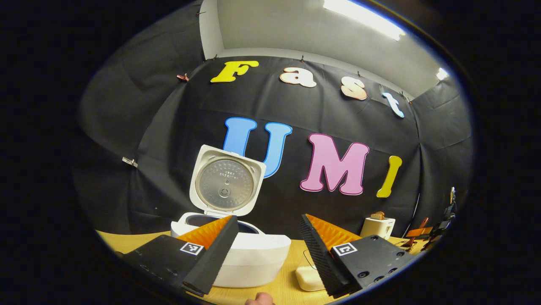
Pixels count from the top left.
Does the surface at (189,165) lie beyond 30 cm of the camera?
Yes
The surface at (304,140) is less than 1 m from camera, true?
Yes
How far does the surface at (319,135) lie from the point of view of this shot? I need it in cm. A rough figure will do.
Estimated at 62 cm.
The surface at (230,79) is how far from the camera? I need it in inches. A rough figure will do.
It's roughly 29 in from the lens.
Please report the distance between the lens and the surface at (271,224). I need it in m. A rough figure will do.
The surface at (271,224) sits about 0.57 m away.
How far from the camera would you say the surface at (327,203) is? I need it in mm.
578 mm.
